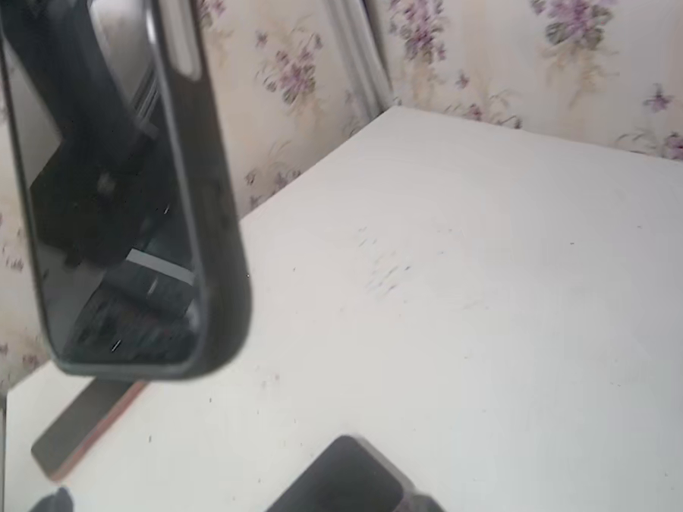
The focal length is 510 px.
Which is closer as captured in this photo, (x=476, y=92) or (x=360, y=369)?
(x=360, y=369)

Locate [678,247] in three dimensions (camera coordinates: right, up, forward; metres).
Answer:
(0.253, 0.008, 0.467)

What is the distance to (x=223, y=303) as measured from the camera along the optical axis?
79 mm

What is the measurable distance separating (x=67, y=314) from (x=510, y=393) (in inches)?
14.22

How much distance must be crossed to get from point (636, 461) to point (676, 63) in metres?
0.346

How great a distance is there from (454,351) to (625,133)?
30.3 centimetres

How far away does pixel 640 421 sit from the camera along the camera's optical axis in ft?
1.234

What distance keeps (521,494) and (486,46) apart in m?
0.500

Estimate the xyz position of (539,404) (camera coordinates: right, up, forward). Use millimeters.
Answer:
(131, -96, 402)

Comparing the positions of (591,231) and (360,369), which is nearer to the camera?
(360,369)

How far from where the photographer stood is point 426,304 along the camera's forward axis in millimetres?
506

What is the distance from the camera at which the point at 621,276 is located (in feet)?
1.516

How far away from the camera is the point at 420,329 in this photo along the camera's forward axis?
0.486m

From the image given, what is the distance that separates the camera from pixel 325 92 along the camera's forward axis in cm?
83.3

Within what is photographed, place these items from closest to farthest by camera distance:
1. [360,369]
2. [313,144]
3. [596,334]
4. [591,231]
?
[596,334] < [360,369] < [591,231] < [313,144]

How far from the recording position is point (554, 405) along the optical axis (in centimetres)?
39.9

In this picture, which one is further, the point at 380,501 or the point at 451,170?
the point at 451,170

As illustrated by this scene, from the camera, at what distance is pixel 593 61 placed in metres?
0.583

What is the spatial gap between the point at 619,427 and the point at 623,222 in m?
0.193

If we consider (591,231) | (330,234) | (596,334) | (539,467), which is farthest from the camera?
(330,234)

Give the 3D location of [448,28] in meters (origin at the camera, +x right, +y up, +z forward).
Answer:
(0.133, 0.282, 0.708)

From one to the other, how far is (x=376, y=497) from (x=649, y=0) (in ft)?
1.532

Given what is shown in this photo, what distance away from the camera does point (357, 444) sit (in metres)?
0.407
